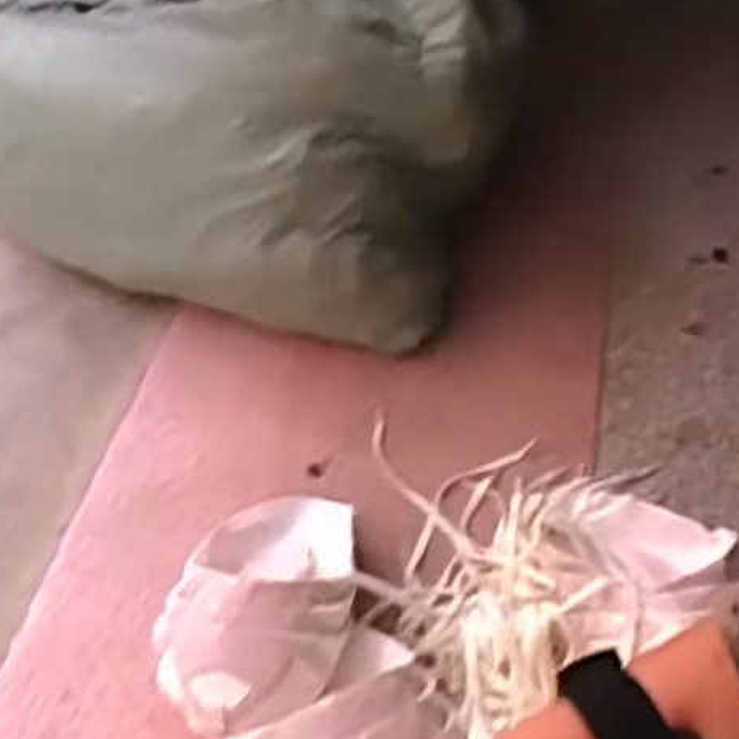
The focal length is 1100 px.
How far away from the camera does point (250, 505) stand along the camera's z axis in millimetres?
1154

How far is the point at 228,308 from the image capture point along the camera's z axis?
50.24 inches

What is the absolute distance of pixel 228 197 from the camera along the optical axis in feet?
4.03

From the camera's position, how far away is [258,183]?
1.21 meters

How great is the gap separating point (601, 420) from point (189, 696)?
547mm

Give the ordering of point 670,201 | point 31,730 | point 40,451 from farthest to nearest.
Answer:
point 670,201
point 40,451
point 31,730

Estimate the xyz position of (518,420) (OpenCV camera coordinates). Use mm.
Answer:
(172, 59, 1270)

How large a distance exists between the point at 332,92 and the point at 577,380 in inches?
17.07

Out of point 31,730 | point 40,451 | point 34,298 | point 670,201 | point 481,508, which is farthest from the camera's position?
point 670,201

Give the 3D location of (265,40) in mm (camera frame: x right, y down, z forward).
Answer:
(-110, -345, 1151)

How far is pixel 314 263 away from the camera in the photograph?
3.872 ft

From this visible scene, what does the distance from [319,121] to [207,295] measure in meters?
0.24

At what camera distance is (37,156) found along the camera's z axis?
1.24 m

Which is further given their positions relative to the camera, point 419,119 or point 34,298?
point 34,298

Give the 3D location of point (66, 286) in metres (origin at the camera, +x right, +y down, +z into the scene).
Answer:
(-0.378, -0.106, 1.415)

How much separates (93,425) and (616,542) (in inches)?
23.21

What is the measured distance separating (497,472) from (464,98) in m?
0.40

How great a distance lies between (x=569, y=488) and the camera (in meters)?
1.14

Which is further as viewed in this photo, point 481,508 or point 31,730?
point 481,508

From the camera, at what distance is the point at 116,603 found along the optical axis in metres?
1.07

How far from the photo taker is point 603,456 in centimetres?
118.2

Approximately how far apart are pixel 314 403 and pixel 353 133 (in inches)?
11.95
